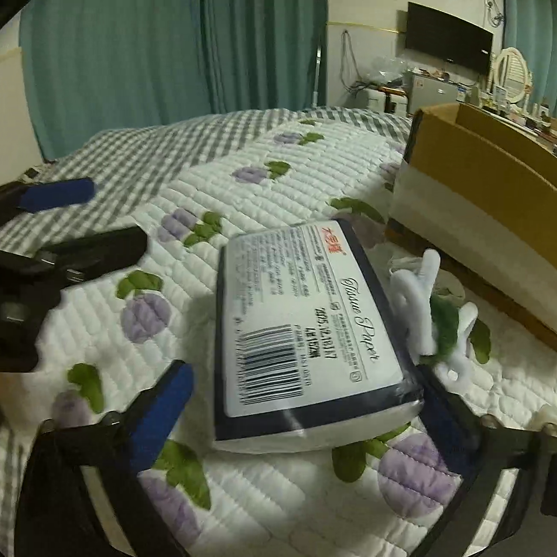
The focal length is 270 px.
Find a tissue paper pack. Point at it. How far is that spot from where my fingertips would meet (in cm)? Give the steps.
Where the fingertips would meet: pixel (302, 360), depth ≈ 12.9 cm
Tissue paper pack: pixel (301, 325), depth ≈ 10.3 cm
Forward = object depth − fingertip depth = 10.3 − 12.9 = -2.6 cm
Right of the fingertips ≈ -0.1 cm
Down from the fingertips ≈ -2.2 cm
Straight-line distance = √(forward² + right² + down²) = √((-2.6)² + (-0.1)² + (-2.2)²) = 3.4 cm
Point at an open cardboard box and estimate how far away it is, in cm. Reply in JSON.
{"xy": [515, 223], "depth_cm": 12.0}
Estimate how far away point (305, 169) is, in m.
0.27
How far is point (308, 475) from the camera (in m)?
0.11
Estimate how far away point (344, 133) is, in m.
0.33
